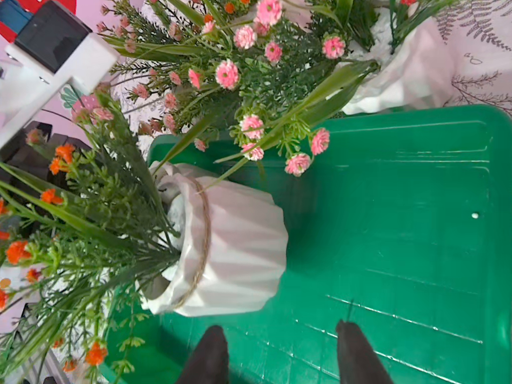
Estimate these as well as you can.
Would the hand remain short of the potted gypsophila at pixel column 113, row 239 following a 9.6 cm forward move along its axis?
No
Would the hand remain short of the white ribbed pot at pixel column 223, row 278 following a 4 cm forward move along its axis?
Yes
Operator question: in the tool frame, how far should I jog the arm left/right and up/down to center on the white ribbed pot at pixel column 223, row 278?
It's 3.5 cm left and 6.2 cm down.
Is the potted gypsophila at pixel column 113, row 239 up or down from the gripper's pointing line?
The gripper should go down.
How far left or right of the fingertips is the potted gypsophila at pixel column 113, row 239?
Something like 8.7 cm left.
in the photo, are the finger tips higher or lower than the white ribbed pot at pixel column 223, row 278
The finger tips are lower in the photo.
